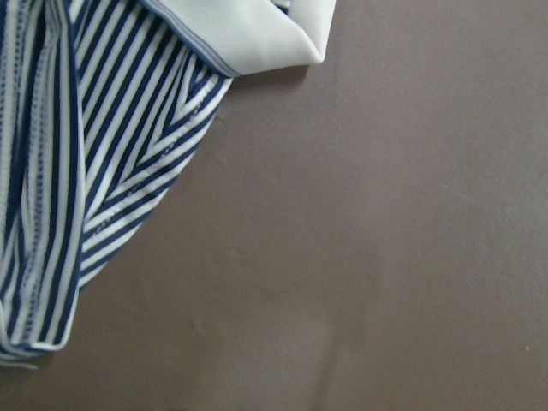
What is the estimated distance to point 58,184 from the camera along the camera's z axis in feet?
0.52

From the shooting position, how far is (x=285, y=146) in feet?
0.61

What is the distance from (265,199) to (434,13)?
0.13 meters

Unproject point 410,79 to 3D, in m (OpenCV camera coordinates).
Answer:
(0.068, -0.063, 0.199)

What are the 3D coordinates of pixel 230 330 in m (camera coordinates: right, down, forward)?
(-0.021, 0.058, 0.184)

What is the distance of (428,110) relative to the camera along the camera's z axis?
201 millimetres

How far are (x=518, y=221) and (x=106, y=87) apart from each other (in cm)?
21.5

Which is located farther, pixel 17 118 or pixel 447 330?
pixel 447 330

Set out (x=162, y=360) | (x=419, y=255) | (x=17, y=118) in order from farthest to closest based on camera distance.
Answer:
1. (x=419, y=255)
2. (x=162, y=360)
3. (x=17, y=118)

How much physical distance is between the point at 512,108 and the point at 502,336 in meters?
0.12

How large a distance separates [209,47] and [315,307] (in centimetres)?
12.8

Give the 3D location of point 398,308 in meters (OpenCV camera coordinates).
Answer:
(0.062, 0.053, 0.200)

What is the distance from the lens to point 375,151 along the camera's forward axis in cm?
19.6

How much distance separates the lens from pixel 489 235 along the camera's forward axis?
0.21 metres

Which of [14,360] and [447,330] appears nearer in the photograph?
[14,360]

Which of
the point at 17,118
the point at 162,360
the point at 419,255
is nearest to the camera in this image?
the point at 17,118

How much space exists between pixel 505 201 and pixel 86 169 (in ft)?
0.68

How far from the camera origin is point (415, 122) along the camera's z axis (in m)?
0.20

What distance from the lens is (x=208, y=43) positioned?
6.64 inches

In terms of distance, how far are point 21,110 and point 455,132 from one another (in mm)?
200

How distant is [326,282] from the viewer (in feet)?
0.63

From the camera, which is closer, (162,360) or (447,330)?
(162,360)

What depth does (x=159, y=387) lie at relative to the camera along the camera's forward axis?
17.8cm
